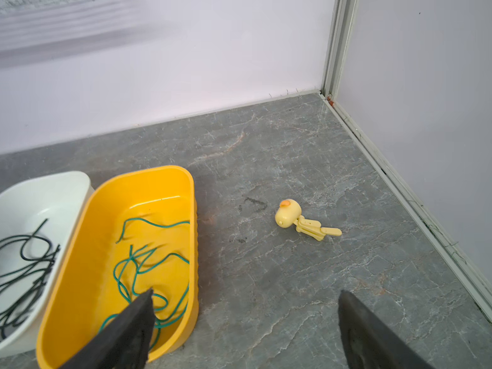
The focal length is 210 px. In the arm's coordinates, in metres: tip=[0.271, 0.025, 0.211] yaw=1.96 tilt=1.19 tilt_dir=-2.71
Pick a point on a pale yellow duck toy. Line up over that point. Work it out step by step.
Pale yellow duck toy: at (289, 216)
Where the gripper would land: (263, 352)
Error right in the picture ≈ 0.050 m
Error up in the picture ≈ 0.146 m
Picture right, in the arm's axes = (cos(yaw), sin(yaw)) = (cos(1.96), sin(1.96)) = (-0.379, 0.925)
Picture up, in the arm's axes = (-sin(yaw), cos(yaw)) = (-0.925, -0.379)
Move = error right × picture right + error up × picture up = 0.050 × (-0.379, 0.925) + 0.146 × (-0.925, -0.379) = (-0.154, -0.009) m
Goal = tip + move = (0.271, 0.025) + (-0.154, -0.009) = (0.117, 0.016) m
Length of the move = √((-0.154)² + (-0.009)²) = 0.154 m
Lined up before moving (within 0.02 m)? 0.154 ≥ 0.02, so no
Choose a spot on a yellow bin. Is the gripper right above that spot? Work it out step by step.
Yellow bin: at (152, 194)
Where the gripper would land: (263, 352)
Error right in the picture ≈ -0.181 m
Error up in the picture ≈ 0.213 m
Picture right, in the arm's axes = (cos(yaw), sin(yaw)) = (cos(1.96), sin(1.96)) = (-0.379, 0.925)
Picture up, in the arm's axes = (-sin(yaw), cos(yaw)) = (-0.925, -0.379)
Move = error right × picture right + error up × picture up = -0.181 × (-0.379, 0.925) + 0.213 × (-0.925, -0.379) = (-0.128, -0.248) m
Goal = tip + move = (0.271, 0.025) + (-0.128, -0.248) = (0.143, -0.223) m
Length of the move = √((-0.128)² + (-0.248)²) = 0.279 m
Lined up (within 0.02 m)? 0.279 ≥ 0.02, so no
